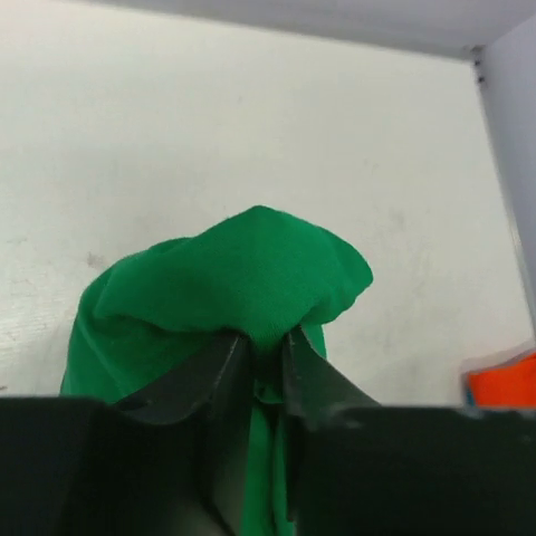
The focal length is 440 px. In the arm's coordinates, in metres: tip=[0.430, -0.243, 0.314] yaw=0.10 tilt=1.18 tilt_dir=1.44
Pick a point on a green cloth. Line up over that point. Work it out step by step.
Green cloth: pixel (265, 273)
Where the gripper would land: (266, 323)
Error right in the image ~ -0.011 m
Error up in the image ~ 0.012 m
Image right, in the arm's axes = (cos(yaw), sin(yaw)) = (cos(0.10), sin(0.10)) = (0.995, 0.100)
Image up, in the arm's axes = (-sin(yaw), cos(yaw)) = (-0.100, 0.995)
Move = error right * image right + error up * image up = -0.011 * (0.995, 0.100) + 0.012 * (-0.100, 0.995) = (-0.012, 0.011) m
Target = tip + move = (0.430, -0.243) + (-0.012, 0.011) = (0.418, -0.232) m
Length of the move = sqrt((-0.012)**2 + 0.011**2) = 0.016 m
Lined up before moving (within 0.02 m)? 0.016 < 0.02, so yes
